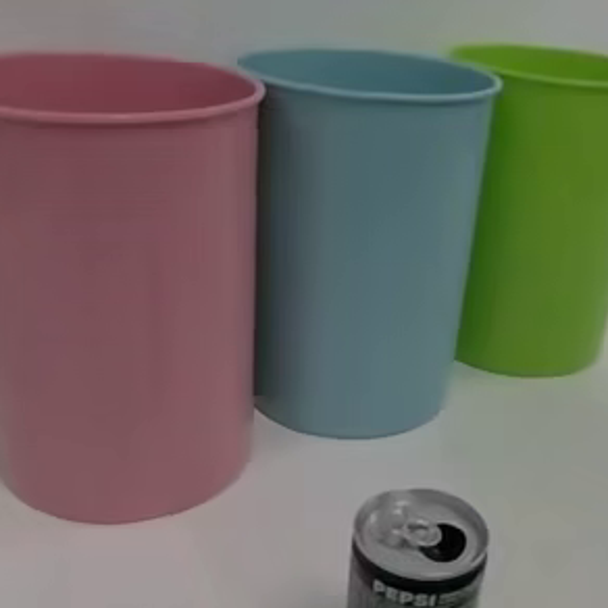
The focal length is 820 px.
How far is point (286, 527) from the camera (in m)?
0.467
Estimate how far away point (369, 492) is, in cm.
50.0
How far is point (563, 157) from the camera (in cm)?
54.9
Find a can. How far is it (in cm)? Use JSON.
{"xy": [415, 577], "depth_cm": 29.5}
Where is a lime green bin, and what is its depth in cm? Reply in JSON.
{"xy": [565, 157], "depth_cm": 54.9}
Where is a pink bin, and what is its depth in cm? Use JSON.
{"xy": [107, 250], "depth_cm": 37.5}
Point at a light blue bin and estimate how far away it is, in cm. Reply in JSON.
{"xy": [367, 198], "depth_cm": 46.0}
